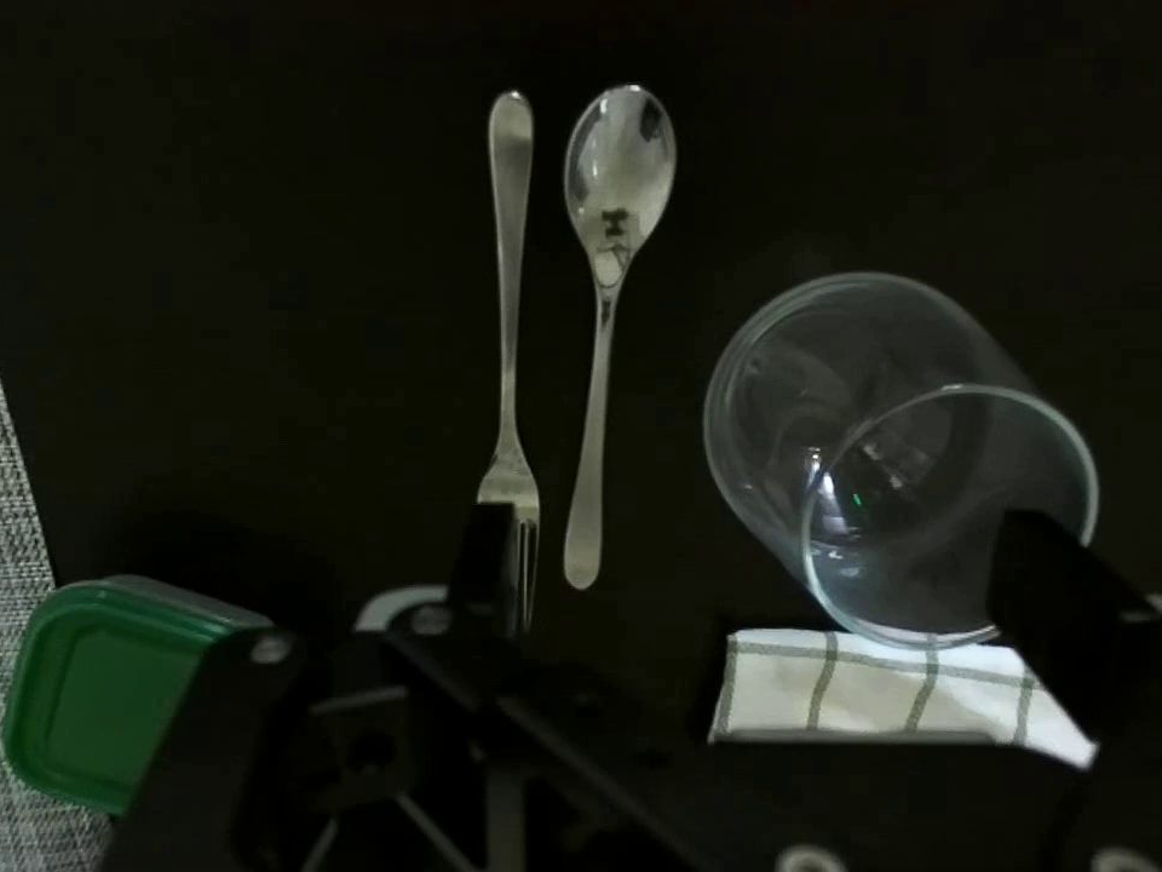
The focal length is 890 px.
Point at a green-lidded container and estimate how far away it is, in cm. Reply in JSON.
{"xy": [124, 631], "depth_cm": 29.4}
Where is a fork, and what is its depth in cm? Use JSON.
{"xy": [511, 159], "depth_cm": 27.3}
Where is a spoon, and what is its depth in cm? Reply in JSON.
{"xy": [619, 167], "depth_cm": 26.0}
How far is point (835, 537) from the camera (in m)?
0.28
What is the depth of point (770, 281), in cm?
29.2
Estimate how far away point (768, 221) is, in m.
0.28
